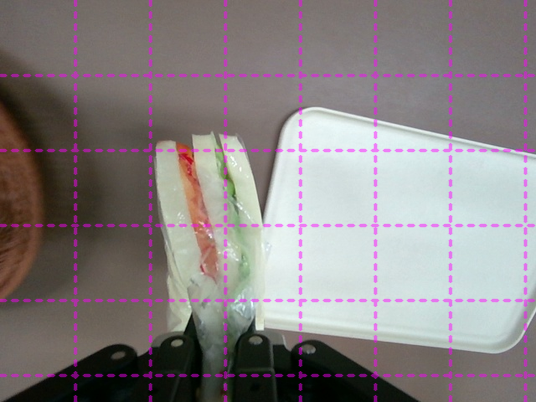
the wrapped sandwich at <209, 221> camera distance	0.13 m
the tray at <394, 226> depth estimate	0.38 m
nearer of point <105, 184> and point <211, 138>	point <211, 138>
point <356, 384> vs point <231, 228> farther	point <231, 228>
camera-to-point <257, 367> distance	0.10 m
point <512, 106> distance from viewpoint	0.35 m
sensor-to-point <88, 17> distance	0.30 m
